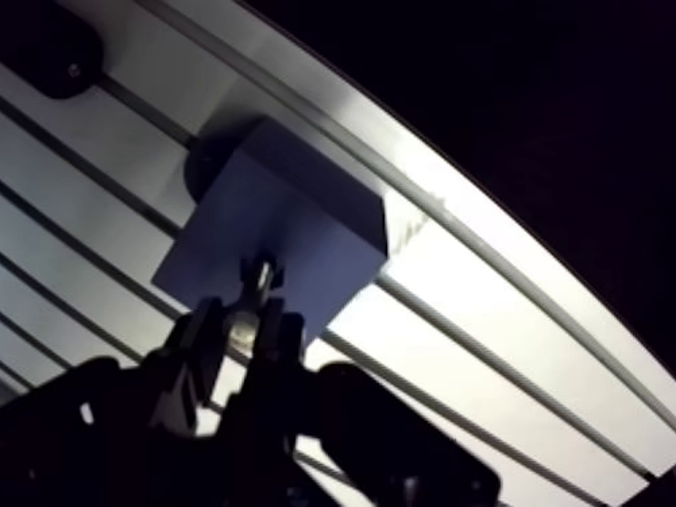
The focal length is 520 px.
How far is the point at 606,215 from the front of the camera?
1.038 metres

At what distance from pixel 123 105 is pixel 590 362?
0.324 metres

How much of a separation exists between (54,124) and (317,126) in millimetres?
152

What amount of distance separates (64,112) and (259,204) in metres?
0.149

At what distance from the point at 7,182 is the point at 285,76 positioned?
189 millimetres

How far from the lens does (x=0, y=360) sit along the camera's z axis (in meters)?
0.341

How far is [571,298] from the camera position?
28.8cm

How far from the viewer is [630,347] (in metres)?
0.301

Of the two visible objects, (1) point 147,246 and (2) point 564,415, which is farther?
(2) point 564,415

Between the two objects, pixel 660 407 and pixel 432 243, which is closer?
pixel 432 243

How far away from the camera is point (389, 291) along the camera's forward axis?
0.296 metres

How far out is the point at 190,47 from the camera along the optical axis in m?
0.240

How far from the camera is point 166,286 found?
0.712 ft

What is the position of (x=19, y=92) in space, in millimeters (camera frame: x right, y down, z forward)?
(-185, -96, 250)

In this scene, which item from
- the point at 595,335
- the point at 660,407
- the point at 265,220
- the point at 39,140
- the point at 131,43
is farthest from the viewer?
the point at 660,407

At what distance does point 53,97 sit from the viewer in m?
0.240

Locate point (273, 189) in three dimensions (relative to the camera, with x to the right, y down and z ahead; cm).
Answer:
(-2.5, -2.5, 19.7)

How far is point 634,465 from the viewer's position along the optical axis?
0.362 meters

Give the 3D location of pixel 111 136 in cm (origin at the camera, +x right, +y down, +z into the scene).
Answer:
(-12.5, -6.5, 26.1)

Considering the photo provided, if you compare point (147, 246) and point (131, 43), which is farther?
point (147, 246)

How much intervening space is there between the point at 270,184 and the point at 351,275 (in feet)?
0.162

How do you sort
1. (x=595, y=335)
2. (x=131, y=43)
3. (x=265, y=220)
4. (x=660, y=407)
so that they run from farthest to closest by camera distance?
(x=660, y=407)
(x=595, y=335)
(x=131, y=43)
(x=265, y=220)
